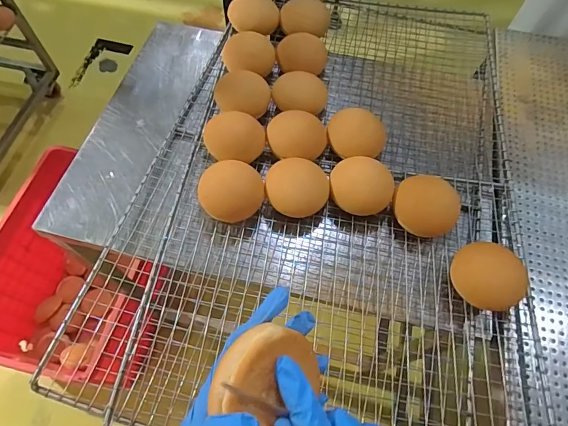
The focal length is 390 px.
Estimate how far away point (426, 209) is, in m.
0.57
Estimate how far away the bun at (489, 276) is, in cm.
54.9
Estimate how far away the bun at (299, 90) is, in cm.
69.8
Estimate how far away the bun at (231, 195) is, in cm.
60.4
